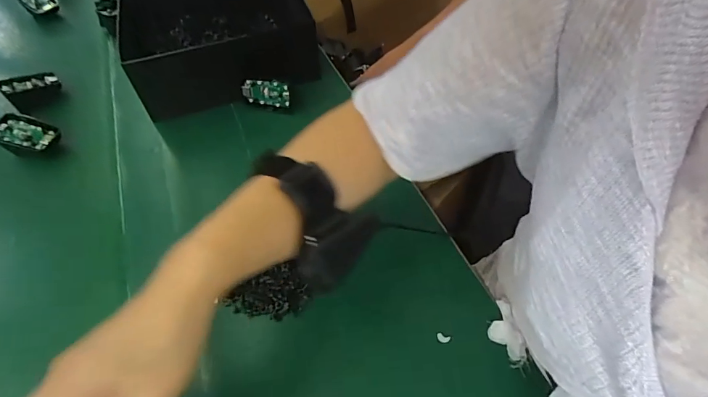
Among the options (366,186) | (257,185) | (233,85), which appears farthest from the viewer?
(233,85)

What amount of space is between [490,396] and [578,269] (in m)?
0.251

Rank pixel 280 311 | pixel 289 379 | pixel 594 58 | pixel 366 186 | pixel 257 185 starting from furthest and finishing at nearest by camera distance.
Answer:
pixel 289 379 > pixel 280 311 > pixel 366 186 > pixel 257 185 > pixel 594 58

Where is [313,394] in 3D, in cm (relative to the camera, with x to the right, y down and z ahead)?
(-4.1, 19.5, 40.3)

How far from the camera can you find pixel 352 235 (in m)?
0.291

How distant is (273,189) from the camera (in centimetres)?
27.3

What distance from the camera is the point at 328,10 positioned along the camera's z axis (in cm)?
90.3

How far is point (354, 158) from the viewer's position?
316 millimetres

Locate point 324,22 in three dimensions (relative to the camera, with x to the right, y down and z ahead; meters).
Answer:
(-0.066, -0.399, 0.917)

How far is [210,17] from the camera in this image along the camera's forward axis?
0.592m

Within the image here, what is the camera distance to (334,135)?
316 millimetres

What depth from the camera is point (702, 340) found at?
0.158m

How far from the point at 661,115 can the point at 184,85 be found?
48.1cm

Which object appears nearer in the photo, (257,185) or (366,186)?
(257,185)

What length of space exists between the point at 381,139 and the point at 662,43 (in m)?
0.177

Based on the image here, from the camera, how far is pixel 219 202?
1.793 feet

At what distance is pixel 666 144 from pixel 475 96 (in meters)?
0.108

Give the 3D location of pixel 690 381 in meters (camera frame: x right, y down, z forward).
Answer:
(0.135, 0.073, 0.162)

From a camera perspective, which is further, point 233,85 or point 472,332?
point 233,85

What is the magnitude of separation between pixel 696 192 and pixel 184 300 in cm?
24.3

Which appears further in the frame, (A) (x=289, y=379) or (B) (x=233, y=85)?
(B) (x=233, y=85)

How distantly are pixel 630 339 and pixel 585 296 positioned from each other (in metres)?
0.027

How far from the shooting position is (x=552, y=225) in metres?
0.211
